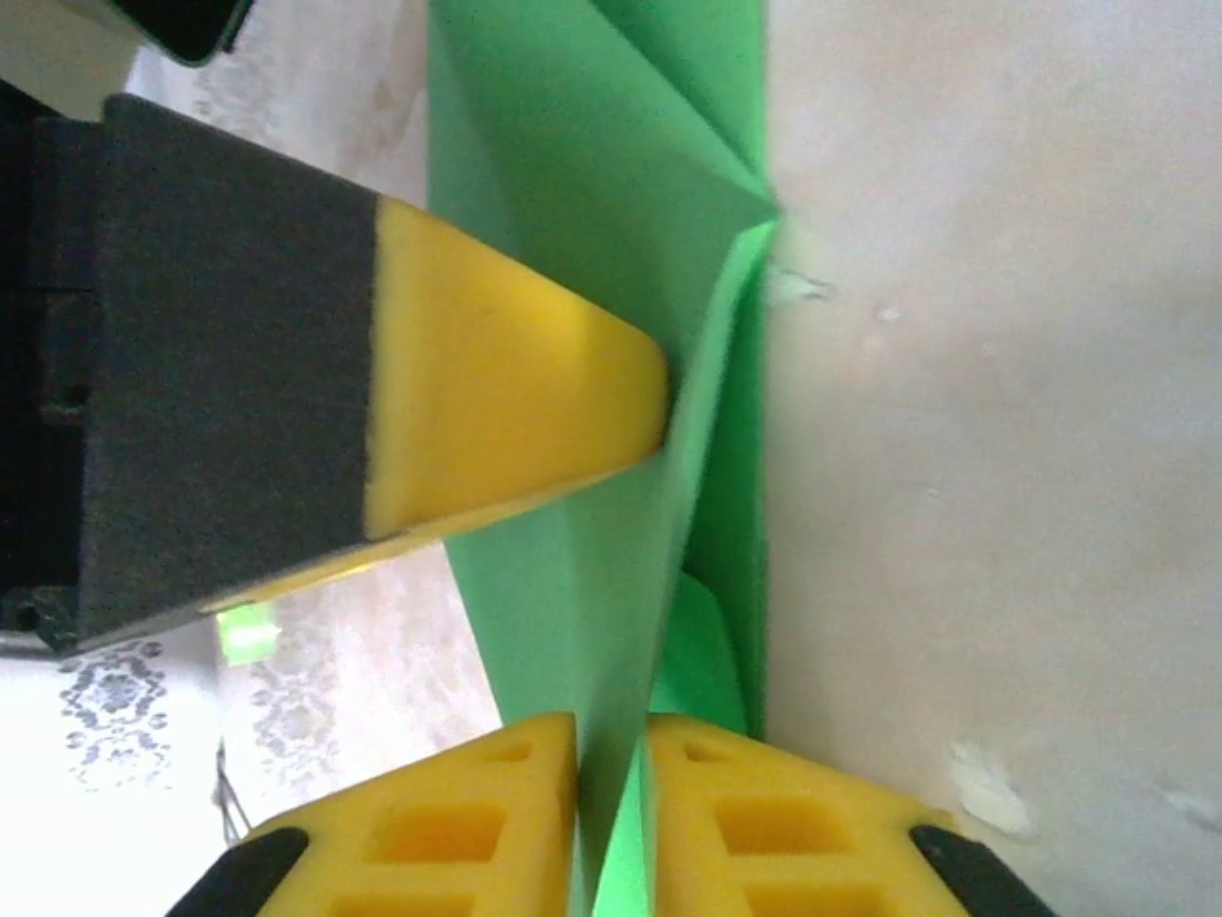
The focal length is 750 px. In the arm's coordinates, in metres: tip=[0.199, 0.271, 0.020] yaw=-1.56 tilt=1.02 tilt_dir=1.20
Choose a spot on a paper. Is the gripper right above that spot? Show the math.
Paper: at (596, 138)
Spot straight below the gripper: (616, 750)
Gap right in the image ~ -0.021 m
Gap up in the image ~ 0.080 m
Image right, in the arm's axes = (cos(yaw), sin(yaw)) = (cos(-1.56), sin(-1.56)) = (0.011, -1.000)
Image up, in the arm's axes = (-sin(yaw), cos(yaw)) = (1.000, 0.011)
Move = gap right * image right + gap up * image up = -0.021 * (0.011, -1.000) + 0.080 * (1.000, 0.011) = (0.080, 0.022) m
New position = tip + move = (0.199, 0.271) + (0.080, 0.022) = (0.279, 0.293) m
Distance to move = sqrt(0.080**2 + 0.022**2) = 0.083 m
Lined up (within 0.02 m)? 0.083 >= 0.02, so no
